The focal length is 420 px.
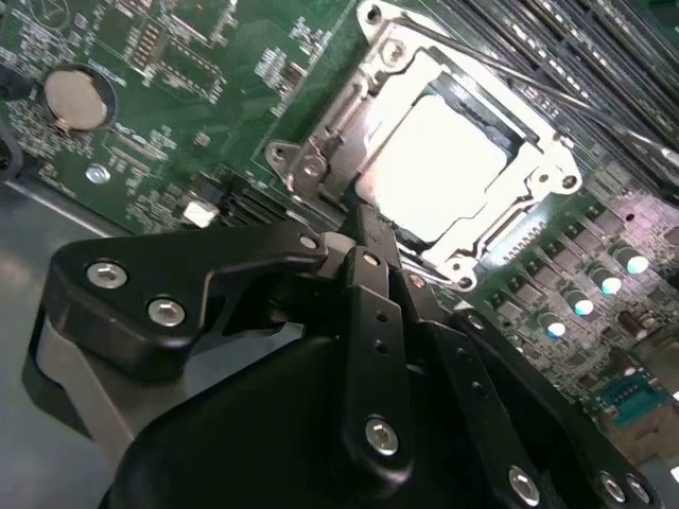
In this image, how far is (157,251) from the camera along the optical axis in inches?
3.31

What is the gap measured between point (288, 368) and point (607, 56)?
0.466ft

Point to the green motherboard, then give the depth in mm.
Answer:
[181,118], 151 mm

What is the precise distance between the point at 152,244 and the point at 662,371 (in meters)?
0.212

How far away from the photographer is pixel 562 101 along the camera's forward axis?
142mm

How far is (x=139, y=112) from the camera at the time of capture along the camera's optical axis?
150 mm

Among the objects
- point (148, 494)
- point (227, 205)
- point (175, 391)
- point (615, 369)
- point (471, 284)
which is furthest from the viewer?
point (615, 369)

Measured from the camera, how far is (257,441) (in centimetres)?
6.3

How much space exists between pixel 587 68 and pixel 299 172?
0.338 feet

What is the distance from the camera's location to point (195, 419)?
0.061 metres

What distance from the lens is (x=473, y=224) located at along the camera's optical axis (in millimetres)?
162

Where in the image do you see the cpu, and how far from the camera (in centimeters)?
(434, 171), 15.0 centimeters

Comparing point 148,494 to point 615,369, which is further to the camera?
point 615,369

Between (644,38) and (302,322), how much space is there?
0.140 meters

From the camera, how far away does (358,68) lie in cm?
13.8

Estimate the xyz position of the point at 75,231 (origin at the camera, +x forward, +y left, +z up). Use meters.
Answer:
(0.160, 0.101, 0.008)

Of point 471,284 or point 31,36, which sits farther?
point 471,284

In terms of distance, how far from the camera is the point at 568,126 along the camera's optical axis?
150 millimetres

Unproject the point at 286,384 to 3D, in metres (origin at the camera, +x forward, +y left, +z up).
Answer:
(0.075, 0.009, -0.024)

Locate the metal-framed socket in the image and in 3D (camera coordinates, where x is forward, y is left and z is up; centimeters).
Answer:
(552, 143), at (15.1, -7.7, 3.9)
